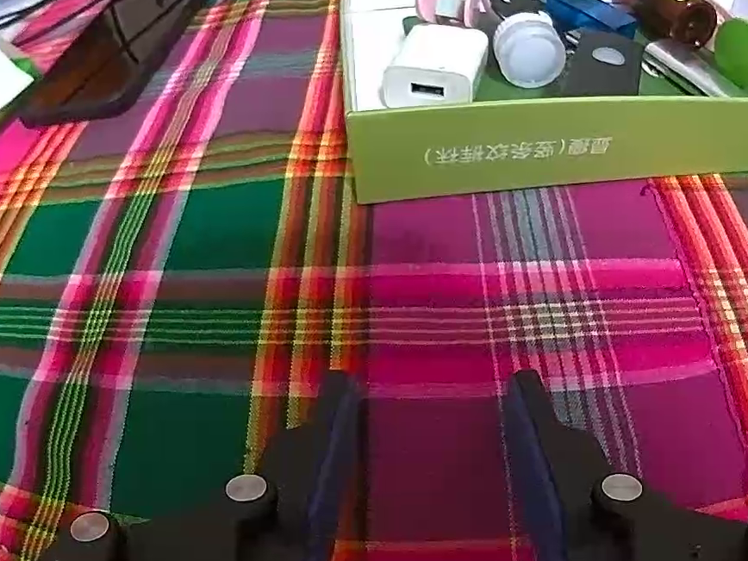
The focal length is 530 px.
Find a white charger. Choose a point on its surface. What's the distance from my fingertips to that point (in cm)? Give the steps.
Where the fingertips would meet: at (425, 388), depth ≈ 13.1 cm
White charger: at (435, 68), depth ≈ 17.8 cm
Ahead = object depth - fingertip depth = 17.8 - 13.1 = 4.7 cm
Right of the fingertips ≈ 0.3 cm
Down from the fingertips ≈ -9.8 cm
Straight-line distance = sqrt(ahead^2 + right^2 + down^2) = sqrt(4.7^2 + 0.3^2 + (-9.8)^2) = 10.9 cm
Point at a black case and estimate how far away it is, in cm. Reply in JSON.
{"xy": [603, 66], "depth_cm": 17.9}
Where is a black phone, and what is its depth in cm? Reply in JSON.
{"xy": [119, 53], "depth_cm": 23.2}
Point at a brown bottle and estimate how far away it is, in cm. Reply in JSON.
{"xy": [666, 2], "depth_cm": 21.4}
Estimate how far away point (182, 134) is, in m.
0.196
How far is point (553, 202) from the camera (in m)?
0.167
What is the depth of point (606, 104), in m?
0.143
